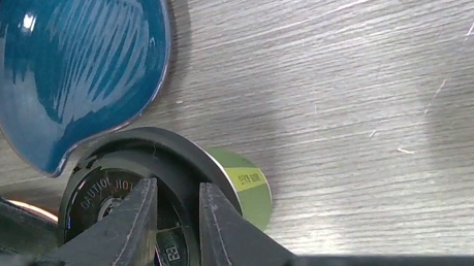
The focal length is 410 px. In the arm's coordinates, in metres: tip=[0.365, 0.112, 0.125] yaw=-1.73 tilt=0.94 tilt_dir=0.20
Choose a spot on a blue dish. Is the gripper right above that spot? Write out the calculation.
Blue dish: pixel (81, 35)
Where the gripper would land: (176, 194)
Error right in the picture ≈ -0.133 m
Error up in the picture ≈ 0.096 m
Picture right, in the arm's axes = (cos(yaw), sin(yaw)) = (cos(-1.73), sin(-1.73)) = (-0.159, -0.987)
Picture up, in the arm's axes = (-sin(yaw), cos(yaw)) = (0.987, -0.159)
Move = error right * picture right + error up * picture up = -0.133 * (-0.159, -0.987) + 0.096 * (0.987, -0.159) = (0.116, 0.116) m
New position = tip + move = (0.365, 0.112) + (0.116, 0.116) = (0.481, 0.228) m
Length of the move = sqrt(0.116^2 + 0.116^2) = 0.164 m
Lined up (within 0.02 m)? 0.164 >= 0.02, so no
